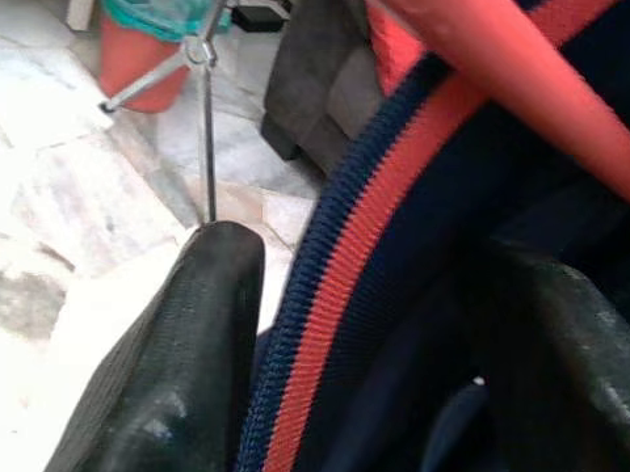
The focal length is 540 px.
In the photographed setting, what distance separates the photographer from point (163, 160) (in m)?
1.201

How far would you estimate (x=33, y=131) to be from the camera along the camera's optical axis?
3.541 ft

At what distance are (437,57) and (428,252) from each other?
34 millimetres

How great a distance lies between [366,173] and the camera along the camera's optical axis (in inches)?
2.51

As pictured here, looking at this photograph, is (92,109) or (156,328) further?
(92,109)

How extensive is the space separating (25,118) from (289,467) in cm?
121.3

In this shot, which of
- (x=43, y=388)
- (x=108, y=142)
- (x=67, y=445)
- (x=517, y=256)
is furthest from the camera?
(x=108, y=142)

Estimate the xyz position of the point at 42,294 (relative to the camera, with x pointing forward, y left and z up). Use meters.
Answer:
(0.873, 0.444, -0.095)

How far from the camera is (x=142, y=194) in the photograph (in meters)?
1.104

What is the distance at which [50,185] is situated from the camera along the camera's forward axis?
1014 mm

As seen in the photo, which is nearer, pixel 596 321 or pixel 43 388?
pixel 596 321

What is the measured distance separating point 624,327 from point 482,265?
1.00 inches

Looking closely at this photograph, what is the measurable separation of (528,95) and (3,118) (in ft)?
4.004

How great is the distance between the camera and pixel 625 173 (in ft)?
0.255

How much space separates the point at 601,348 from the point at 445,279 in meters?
0.036

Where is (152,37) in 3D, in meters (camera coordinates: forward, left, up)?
(1.105, 0.342, 0.421)

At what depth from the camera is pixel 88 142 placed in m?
1.132

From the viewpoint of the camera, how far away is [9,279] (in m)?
0.865

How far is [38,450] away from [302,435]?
803 millimetres

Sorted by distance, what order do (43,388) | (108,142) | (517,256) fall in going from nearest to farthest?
1. (517,256)
2. (43,388)
3. (108,142)

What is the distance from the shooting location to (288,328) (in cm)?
6.9

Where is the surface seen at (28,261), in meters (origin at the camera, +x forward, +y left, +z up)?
(0.898, 0.482, -0.043)

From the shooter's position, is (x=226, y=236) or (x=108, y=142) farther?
(x=108, y=142)
